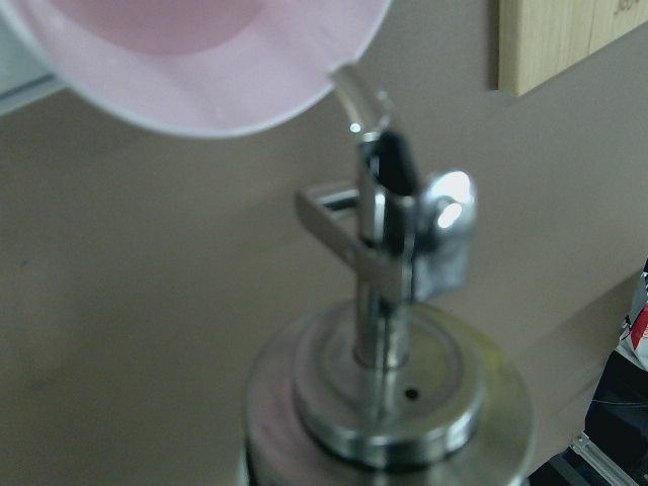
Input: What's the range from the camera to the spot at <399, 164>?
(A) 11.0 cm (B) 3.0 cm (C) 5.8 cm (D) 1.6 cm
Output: A
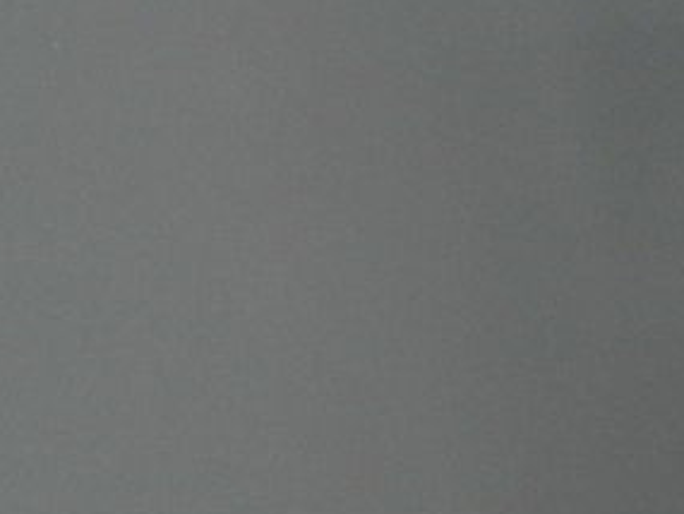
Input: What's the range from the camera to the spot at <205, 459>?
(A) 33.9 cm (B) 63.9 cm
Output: A
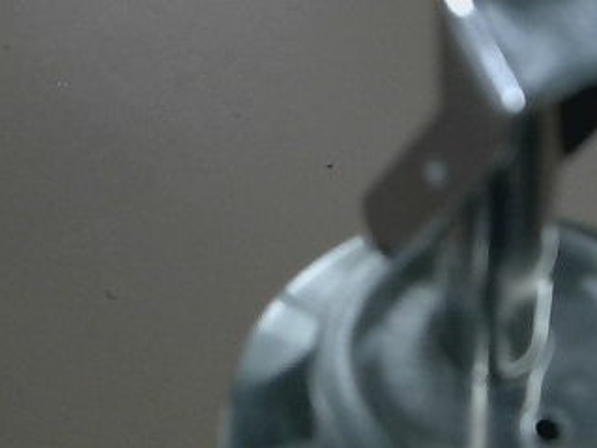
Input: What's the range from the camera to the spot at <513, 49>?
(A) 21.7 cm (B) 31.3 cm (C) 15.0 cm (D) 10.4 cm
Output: D
